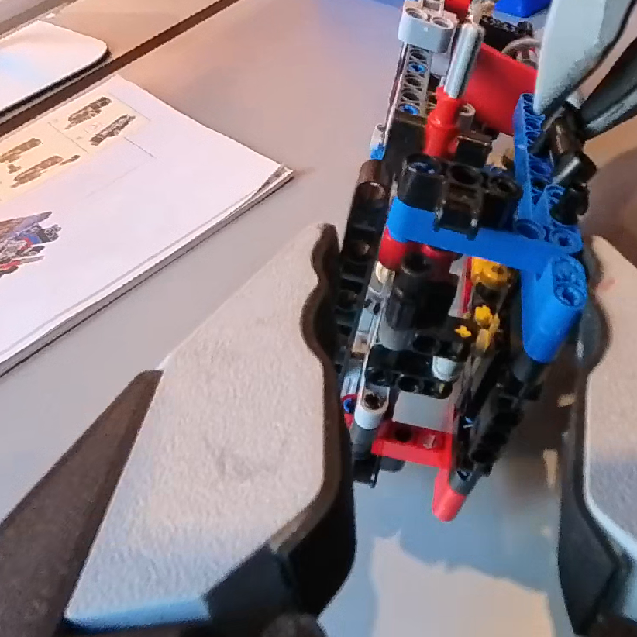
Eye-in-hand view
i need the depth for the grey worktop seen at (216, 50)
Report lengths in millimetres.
I'd estimate 468 millimetres.

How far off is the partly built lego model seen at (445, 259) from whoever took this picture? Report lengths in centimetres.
12.6 centimetres.

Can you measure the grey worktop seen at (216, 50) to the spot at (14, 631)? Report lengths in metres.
Best guess: 0.457 metres.

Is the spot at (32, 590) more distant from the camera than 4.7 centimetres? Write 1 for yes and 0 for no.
1

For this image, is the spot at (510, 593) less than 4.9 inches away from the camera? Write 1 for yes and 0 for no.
0

